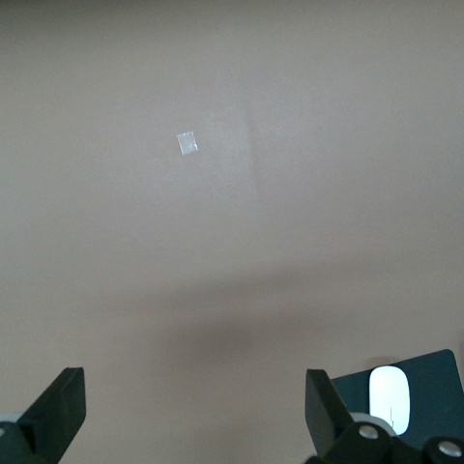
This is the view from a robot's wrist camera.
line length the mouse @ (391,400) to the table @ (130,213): 19 inches
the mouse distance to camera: 22 inches
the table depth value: 22 inches
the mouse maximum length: 4 inches
